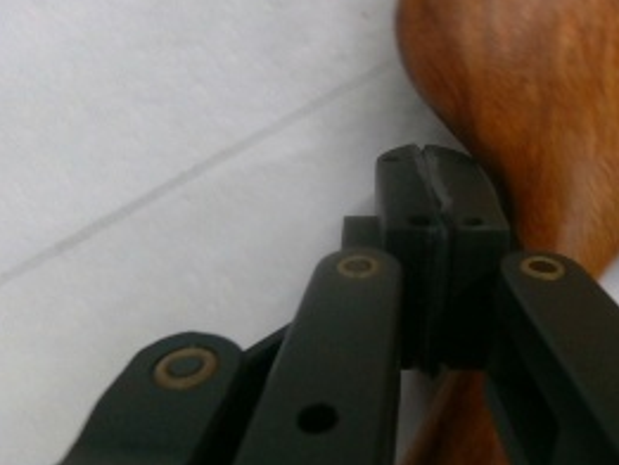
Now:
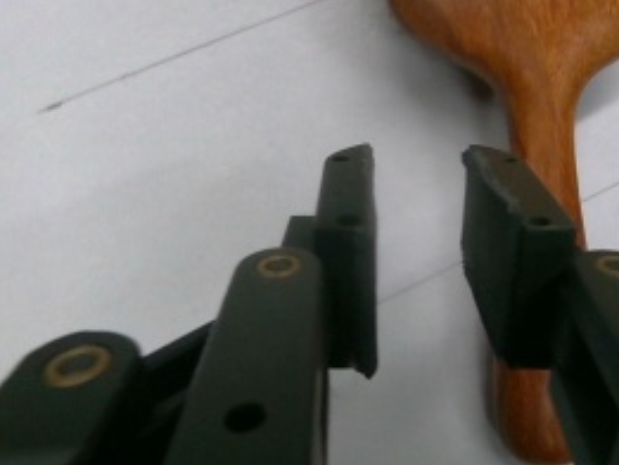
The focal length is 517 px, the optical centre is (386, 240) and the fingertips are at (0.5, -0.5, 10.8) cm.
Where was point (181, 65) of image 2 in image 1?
[144, 219]
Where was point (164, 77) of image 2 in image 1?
[121, 240]
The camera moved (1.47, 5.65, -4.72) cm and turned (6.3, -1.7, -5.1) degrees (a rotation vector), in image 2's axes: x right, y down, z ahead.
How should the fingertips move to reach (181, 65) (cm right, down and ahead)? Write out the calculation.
In image 1: (144, 219)
Lens distortion: small
Without the rotation = (144, 219) rotated by (-6.3, 1.7, 5.1) degrees = (163, 255)
Parallax in y = 255 - 65 = 190 px
Pixels from centre = 255 - 240 = 15 px
Depth = (focal length * move down - pixels from centre * move ahead) / parallax = (517 * 5.65 - 15 * (-4.72)) / 190 = (2921.05 - (-70.8)) / 190 = 2991.85 / 190 = 15.7 cm
Right of the camera = (x - centre x) * depth / focal length = (181 - 386) * 15.7 / 517 = -6.2 cm
Down from the camera = (y - centre y) * depth / focal length = (65 - 240) * 15.7 / 517 = -5.3 cm
From the fingertips = (right, down, depth) - fingertips = (-6.2, -5.3, 15.7) - (0.5, -0.5, 10.8) = (-6.7, -4.8, 4.9) cm
Between the fingers? no
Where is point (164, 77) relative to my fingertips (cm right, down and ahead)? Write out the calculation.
In image 1: (121, 240)
Lens distortion: small
Without the rotation = (121, 240) rotated by (-6.3, 1.7, 5.1) degrees = (138, 274)
Parallax in y = 274 - 77 = 197 px
Pixels from centre = 274 - 240 = 34 px
Depth = (focal length * move down - pixels from centre * move ahead) / parallax = (517 * 5.65 - 34 * (-4.72)) / 197 = (2921.05 - (-160.48)) / 197 = 3081.53 / 197 = 15.6 cm
Right of the camera = (x - centre x) * depth / focal length = (164 - 386) * 15.6 / 517 = -6.7 cm
Down from the camera = (y - centre y) * depth / focal length = (77 - 240) * 15.6 / 517 = -4.9 cm
From the fingertips = (right, down, depth) - fingertips = (-6.7, -4.9, 15.6) - (0.5, -0.5, 10.8) = (-7.2, -4.4, 4.8) cm
Between the fingers? no
